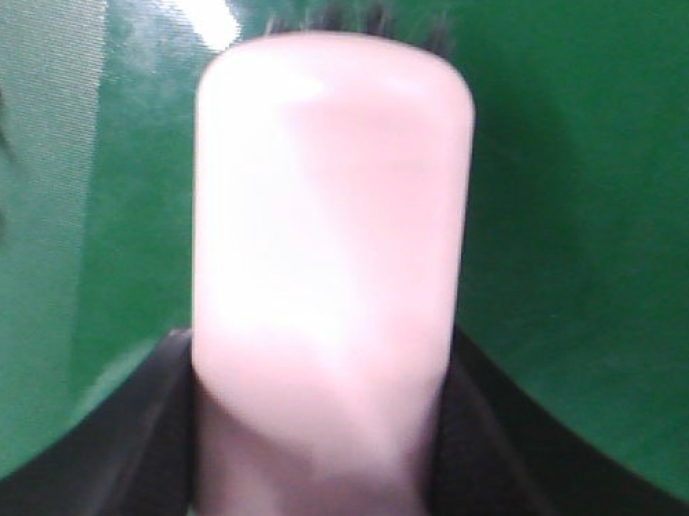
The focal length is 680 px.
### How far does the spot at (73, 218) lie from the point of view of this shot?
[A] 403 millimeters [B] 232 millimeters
B

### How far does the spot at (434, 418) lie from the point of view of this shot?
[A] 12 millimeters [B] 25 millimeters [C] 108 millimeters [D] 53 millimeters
C

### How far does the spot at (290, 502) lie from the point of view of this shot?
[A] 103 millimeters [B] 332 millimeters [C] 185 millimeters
A

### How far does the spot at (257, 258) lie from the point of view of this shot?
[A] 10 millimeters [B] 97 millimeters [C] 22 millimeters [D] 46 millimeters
B

